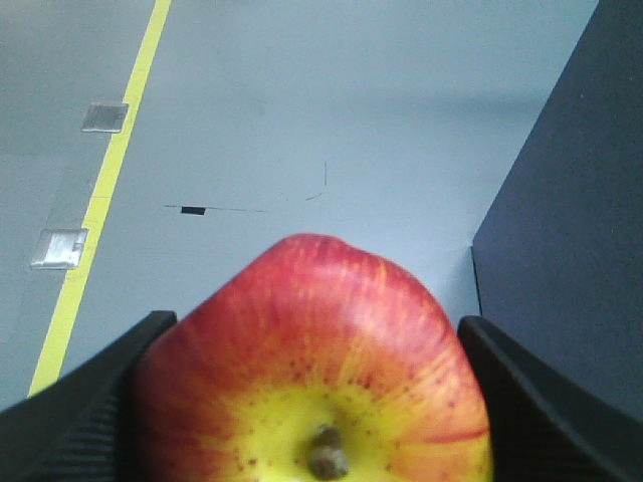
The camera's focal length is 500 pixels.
When the point at [505, 46] and the point at [216, 402] are compared by camera distance, the farther is the point at [505, 46].
A string stretched from the point at [216, 402] to the point at [325, 108] would measure 1.45 meters.
The range from the camera to the point at [385, 313] is 0.10 meters.
Measured from the camera, the point at [248, 256] is 1.23 meters away.
The distance from the camera to the point at [153, 337] is 0.11 meters.
Between the point at [49, 311] and the point at [325, 108], the lens is nearest to the point at [49, 311].
